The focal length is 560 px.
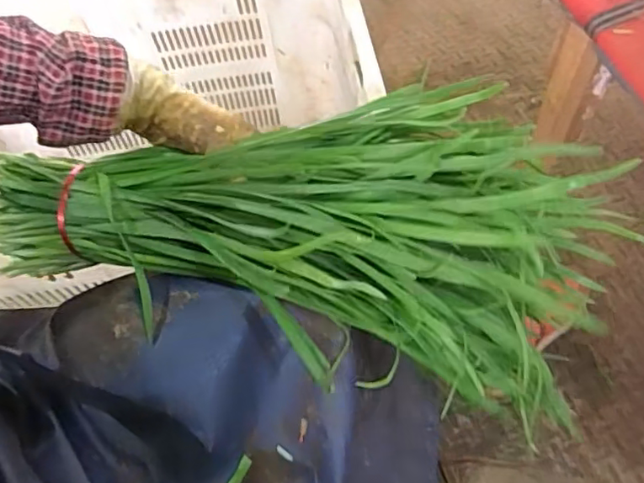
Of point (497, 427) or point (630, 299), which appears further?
point (630, 299)

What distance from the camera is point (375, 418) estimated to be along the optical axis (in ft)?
1.806

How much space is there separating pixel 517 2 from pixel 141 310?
1.224m

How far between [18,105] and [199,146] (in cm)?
12.5

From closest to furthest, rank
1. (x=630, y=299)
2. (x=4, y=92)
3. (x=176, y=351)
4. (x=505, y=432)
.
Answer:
(x=4, y=92)
(x=176, y=351)
(x=505, y=432)
(x=630, y=299)

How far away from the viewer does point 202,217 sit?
0.415 meters

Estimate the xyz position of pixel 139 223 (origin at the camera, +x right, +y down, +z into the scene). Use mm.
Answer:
(-136, -14, 430)

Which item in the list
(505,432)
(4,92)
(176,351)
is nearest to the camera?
(4,92)

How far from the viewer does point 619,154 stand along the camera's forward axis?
42.35 inches

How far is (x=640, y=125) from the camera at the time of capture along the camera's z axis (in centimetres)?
108.9

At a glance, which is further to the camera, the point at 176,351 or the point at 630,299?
the point at 630,299

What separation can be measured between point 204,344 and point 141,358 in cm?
4.7

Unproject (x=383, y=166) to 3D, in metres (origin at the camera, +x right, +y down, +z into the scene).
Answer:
(0.046, -0.056, 0.413)

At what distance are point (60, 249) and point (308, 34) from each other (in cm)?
61.0

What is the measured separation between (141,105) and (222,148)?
7.1 centimetres

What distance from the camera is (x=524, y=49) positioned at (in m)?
1.228

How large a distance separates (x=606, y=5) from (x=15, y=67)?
2.223 feet

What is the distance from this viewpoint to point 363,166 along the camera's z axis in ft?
1.372

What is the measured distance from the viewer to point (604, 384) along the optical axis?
2.748 ft

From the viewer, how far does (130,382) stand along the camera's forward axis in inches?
16.89

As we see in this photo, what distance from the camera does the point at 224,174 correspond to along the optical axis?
42.9cm

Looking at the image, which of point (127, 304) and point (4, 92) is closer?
point (4, 92)

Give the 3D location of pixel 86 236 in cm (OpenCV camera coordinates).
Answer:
(-18.8, -0.4, 46.1)
